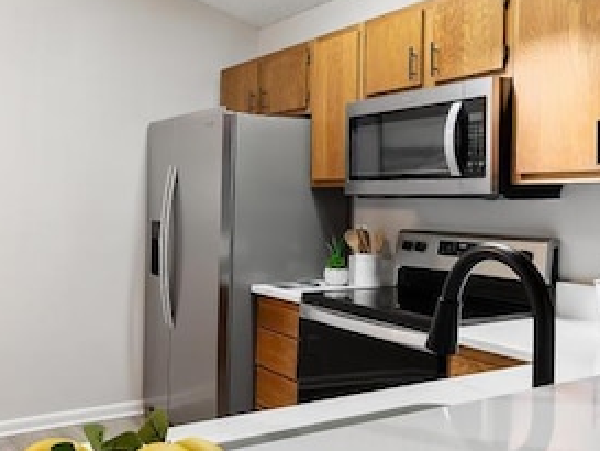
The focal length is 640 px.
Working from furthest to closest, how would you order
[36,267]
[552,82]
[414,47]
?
1. [36,267]
2. [414,47]
3. [552,82]

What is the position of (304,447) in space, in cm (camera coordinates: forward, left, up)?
(58, 0, -20)

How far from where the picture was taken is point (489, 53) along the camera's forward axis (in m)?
2.55

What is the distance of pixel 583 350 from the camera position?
2.21m

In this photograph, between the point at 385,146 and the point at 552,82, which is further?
the point at 385,146

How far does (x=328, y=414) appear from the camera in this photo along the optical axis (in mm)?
1177

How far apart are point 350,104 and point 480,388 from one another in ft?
6.30

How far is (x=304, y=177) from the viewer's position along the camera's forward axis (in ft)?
11.0

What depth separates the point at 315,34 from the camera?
12.2 ft

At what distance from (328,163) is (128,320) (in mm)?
1526

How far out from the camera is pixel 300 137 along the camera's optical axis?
3.32 meters

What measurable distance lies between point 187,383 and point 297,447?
9.25 feet

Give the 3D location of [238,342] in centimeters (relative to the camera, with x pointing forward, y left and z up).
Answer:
(307, 31, -56)

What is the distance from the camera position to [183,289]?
3301mm

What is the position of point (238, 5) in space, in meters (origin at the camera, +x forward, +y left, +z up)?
(3.85, 0.39, 1.34)

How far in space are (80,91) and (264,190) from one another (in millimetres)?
1272

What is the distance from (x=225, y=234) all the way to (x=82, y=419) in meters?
1.48

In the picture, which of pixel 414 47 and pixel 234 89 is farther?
pixel 234 89

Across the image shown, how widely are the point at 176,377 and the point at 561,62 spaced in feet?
7.49

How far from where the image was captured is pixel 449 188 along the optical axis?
264cm

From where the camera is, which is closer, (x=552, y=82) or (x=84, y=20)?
(x=552, y=82)

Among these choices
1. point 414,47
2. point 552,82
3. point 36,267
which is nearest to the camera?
point 552,82

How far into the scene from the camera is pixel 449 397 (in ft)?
4.28
